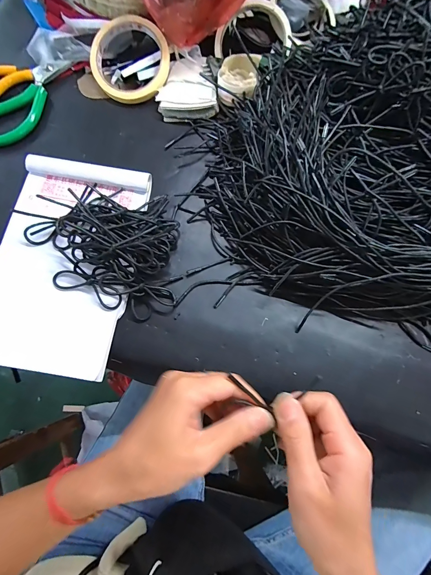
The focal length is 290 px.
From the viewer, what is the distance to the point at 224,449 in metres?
0.198

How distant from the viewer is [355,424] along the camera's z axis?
286 mm

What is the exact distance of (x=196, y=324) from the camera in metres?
0.296

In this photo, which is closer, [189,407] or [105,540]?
[189,407]

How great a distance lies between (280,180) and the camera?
290 millimetres

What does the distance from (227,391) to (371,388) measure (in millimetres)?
167

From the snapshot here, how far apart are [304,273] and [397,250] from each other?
8.4 centimetres

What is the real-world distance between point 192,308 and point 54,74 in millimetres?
330

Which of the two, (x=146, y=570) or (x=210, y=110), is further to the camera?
(x=210, y=110)

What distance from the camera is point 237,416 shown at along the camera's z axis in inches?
8.22

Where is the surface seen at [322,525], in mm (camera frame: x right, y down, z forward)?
(65, 145, 178)

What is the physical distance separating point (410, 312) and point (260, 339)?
162 millimetres

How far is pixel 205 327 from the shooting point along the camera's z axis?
0.970 ft

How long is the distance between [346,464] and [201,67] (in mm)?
423

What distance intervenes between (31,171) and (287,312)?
31.0cm

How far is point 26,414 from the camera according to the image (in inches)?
37.77

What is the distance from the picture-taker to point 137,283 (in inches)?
11.17

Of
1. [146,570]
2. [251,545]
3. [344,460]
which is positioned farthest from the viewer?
[251,545]

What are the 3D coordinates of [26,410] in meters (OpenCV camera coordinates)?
(-0.619, 0.403, 0.958)

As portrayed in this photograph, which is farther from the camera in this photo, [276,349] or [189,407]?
[276,349]

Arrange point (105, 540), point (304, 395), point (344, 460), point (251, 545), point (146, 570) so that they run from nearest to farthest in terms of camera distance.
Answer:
point (344, 460) < point (304, 395) < point (146, 570) < point (105, 540) < point (251, 545)

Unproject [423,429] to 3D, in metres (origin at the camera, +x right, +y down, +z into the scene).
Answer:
(0.200, 0.137, 0.282)

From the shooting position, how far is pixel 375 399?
0.288 meters
